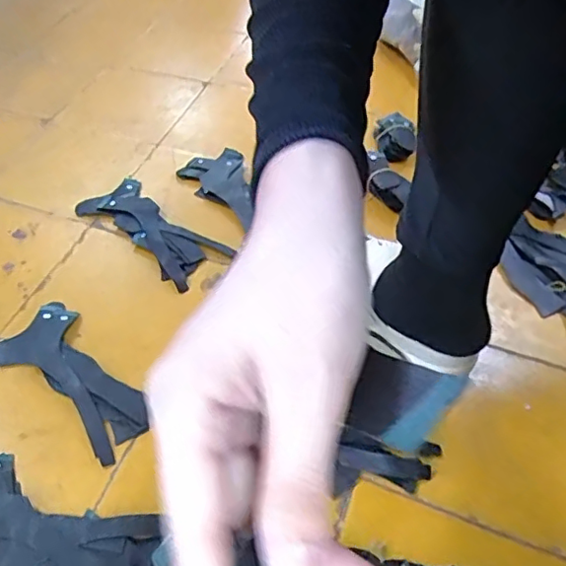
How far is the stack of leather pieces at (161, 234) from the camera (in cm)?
75.9
